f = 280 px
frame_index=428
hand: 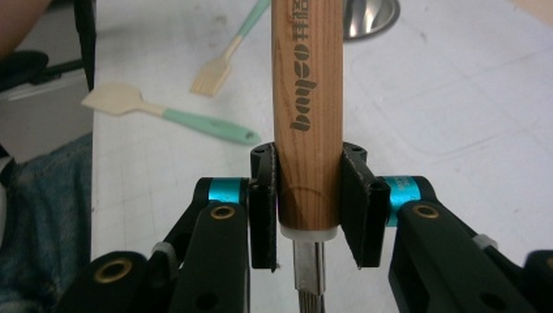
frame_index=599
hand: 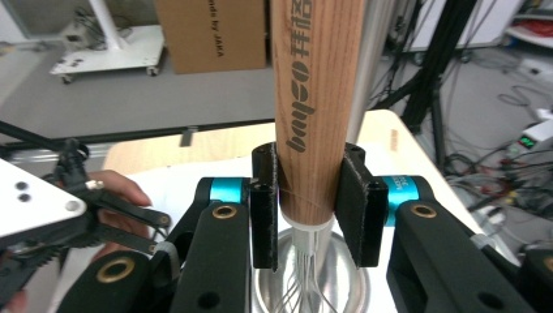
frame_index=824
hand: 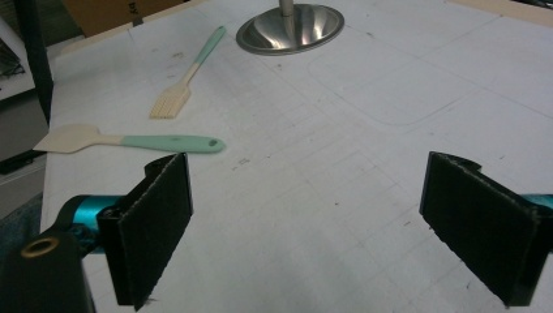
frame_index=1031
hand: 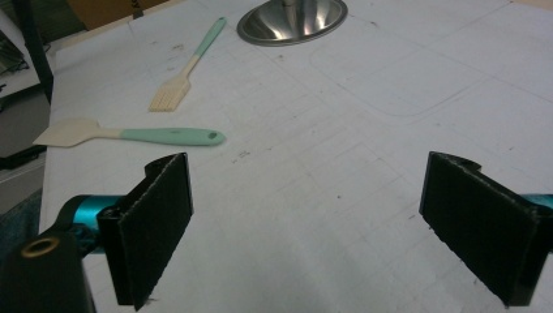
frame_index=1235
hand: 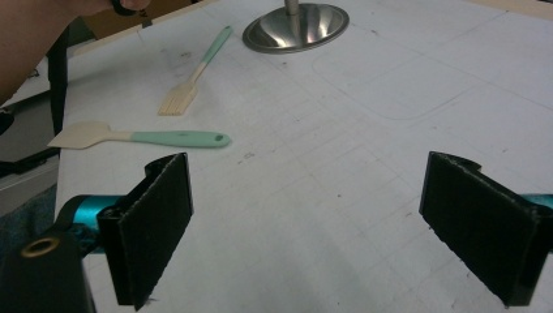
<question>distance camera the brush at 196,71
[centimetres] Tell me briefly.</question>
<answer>Looks like 35.0 centimetres.</answer>
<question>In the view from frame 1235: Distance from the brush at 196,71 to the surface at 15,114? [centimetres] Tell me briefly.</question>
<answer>About 203.8 centimetres.</answer>
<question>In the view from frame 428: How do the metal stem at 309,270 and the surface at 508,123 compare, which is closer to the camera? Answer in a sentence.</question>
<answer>The metal stem at 309,270 is closer.</answer>
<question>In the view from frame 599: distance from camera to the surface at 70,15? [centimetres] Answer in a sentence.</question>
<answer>The surface at 70,15 sits about 217.0 centimetres away.</answer>
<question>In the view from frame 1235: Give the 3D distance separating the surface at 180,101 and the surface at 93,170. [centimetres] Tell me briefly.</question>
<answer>Somewhere around 10.9 centimetres.</answer>
